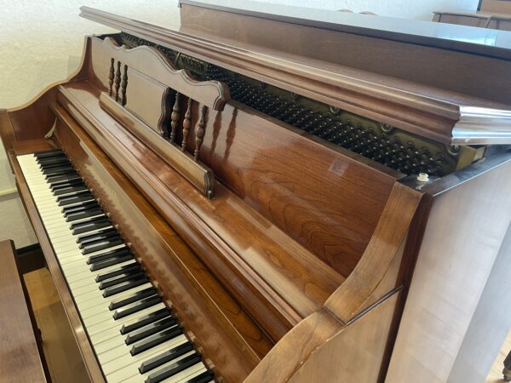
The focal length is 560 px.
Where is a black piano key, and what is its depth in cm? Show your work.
Position in the image: (155, 340)
Edges: (129, 351), (181, 328)
Span in pixels = sqrt((181 - 129)^2 + (351 - 328)^2) = 57 px
Real span: about 9.6 cm
Distance = focal length * real span / span in pixels = 560 * 9.6 / 57 = 94.3 cm
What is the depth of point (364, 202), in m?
0.762
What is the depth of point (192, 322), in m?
0.921
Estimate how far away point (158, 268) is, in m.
1.008
